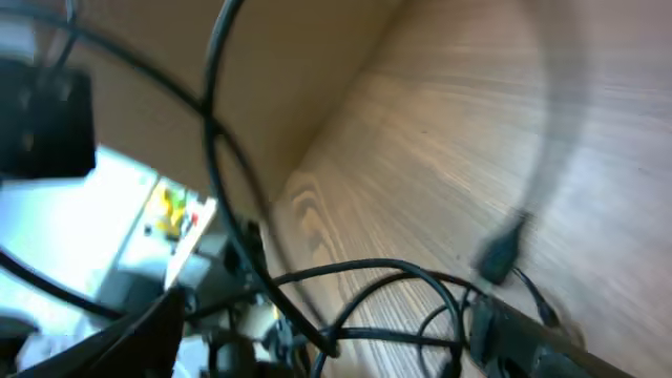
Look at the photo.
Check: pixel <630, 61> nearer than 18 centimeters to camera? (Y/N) N
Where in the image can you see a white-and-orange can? I can't see the white-and-orange can here.
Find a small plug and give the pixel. <502, 249>
